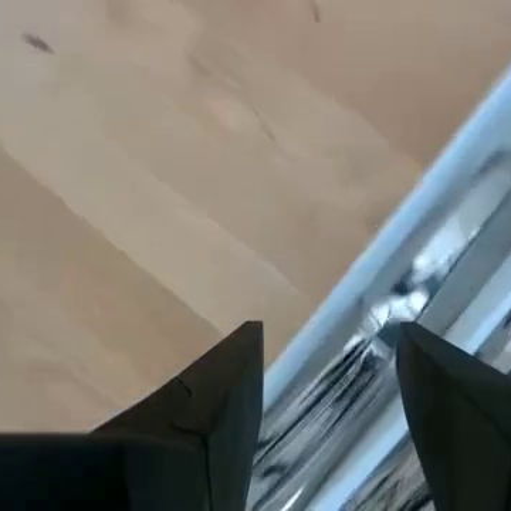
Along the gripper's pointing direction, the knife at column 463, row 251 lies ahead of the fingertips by 11.0 centimetres.
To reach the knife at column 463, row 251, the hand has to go right.
